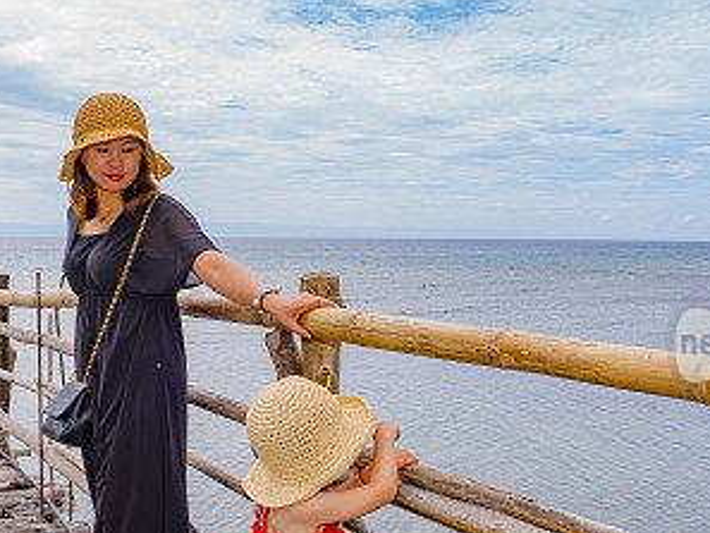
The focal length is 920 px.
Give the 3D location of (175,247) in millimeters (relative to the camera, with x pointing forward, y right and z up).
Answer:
(2875, -570, 55)

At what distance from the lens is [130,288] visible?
2916 millimetres

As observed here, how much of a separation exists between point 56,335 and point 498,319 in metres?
44.0

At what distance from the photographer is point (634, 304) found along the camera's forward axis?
210ft

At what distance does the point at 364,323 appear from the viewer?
275cm

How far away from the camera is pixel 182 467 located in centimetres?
310

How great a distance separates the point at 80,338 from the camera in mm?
3163

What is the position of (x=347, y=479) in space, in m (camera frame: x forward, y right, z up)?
(2.75, -0.03, -0.64)

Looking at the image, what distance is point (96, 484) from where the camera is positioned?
3065mm

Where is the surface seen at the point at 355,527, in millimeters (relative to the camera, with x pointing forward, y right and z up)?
(3169, -6, -911)

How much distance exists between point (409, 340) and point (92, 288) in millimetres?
1096

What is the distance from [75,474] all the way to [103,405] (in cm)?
248

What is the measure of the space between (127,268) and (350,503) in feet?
3.48

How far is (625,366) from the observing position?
7.20 feet

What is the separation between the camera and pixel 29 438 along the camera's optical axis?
5888 millimetres

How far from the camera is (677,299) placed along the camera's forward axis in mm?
68771

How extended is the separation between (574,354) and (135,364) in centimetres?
141
